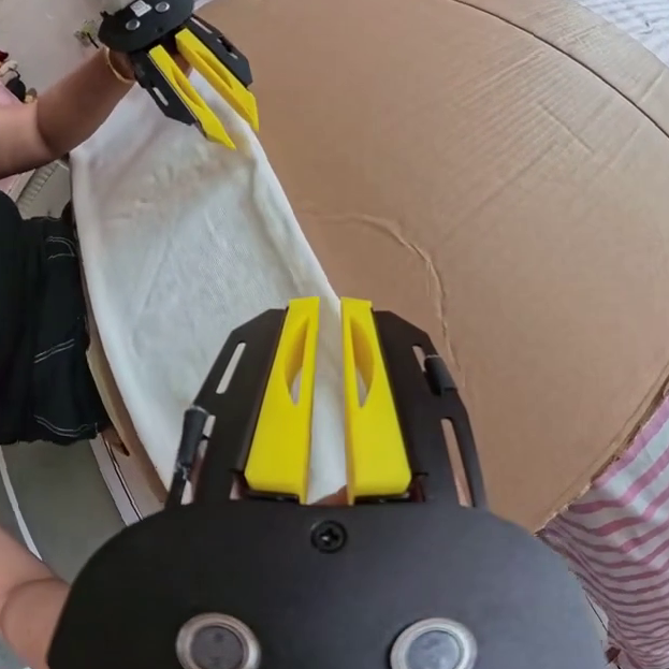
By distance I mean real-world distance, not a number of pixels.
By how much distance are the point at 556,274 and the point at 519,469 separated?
20.3 centimetres

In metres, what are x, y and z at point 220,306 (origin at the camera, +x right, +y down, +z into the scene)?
(-0.136, -0.032, 0.347)

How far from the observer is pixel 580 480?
9.25 inches

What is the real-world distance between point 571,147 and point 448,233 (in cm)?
23.0

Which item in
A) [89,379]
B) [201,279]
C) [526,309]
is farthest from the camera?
[89,379]

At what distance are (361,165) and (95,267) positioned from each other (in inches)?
18.34

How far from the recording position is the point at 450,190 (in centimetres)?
30.5

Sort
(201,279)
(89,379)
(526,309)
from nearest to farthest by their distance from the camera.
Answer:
(526,309) → (201,279) → (89,379)

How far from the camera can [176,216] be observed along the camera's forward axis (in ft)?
1.278

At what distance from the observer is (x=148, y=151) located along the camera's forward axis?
1.428 feet

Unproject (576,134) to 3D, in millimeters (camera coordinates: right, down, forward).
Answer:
(330, -259, 275)

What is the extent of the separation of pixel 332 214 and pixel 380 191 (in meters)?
0.062

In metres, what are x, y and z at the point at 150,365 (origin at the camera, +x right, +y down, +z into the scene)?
(-0.242, 0.045, 0.359)

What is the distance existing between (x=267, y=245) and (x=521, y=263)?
0.283m

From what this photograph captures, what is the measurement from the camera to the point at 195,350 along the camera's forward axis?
347 mm

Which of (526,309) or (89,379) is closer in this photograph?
(526,309)

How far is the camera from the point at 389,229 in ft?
1.036

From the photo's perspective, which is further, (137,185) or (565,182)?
(137,185)

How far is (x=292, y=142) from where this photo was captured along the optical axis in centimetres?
36.4

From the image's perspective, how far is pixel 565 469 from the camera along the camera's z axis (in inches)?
9.50

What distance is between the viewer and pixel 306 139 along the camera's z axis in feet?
1.181

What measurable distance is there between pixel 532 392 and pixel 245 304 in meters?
0.320

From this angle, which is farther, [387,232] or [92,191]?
[92,191]
